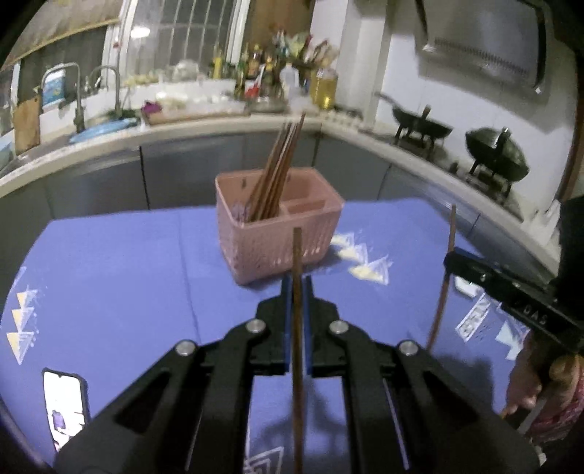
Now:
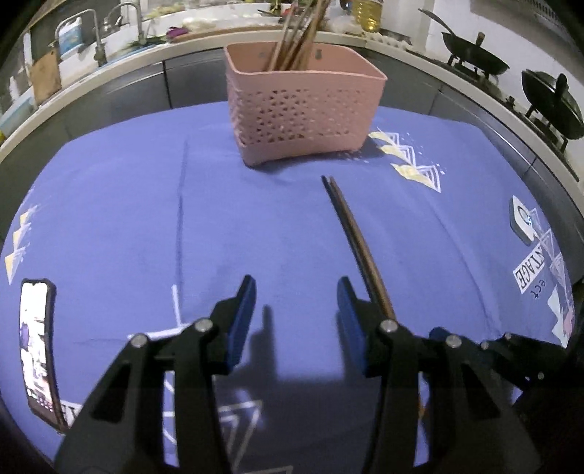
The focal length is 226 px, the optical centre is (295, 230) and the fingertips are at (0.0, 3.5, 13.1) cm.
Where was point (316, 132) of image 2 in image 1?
[290, 256]
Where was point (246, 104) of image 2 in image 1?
[240, 246]
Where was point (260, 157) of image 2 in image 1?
[249, 278]
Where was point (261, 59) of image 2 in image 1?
[245, 191]
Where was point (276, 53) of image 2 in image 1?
[258, 191]
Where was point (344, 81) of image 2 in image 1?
[313, 219]
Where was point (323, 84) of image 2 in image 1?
[297, 225]
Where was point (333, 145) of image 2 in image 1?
[302, 262]
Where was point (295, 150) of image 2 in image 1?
[275, 271]
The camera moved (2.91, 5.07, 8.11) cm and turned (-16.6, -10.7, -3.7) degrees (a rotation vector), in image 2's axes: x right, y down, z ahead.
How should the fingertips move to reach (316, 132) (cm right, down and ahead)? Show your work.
In image 1: (290, 256)
Lens distortion: too large to triangulate
Estimated depth ≈ 21.8 cm
Right of the camera ≈ 2.1 cm
Down from the camera ≈ -10.2 cm
Offset = (right, down, depth) - fingertips = (2.1, -10.2, 21.8) - (0.0, 3.5, 13.1) = (2.1, -13.7, 8.7) cm
Between the fingers? no
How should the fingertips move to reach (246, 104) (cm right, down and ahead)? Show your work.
In image 1: (240, 246)
Lens distortion: too large to triangulate
Estimated depth ≈ 16.7 cm
Right of the camera ≈ -4.2 cm
Down from the camera ≈ -10.7 cm
Offset = (right, down, depth) - fingertips = (-4.2, -10.7, 16.7) - (0.0, 3.5, 13.1) = (-4.2, -14.2, 3.6) cm
Between the fingers? no
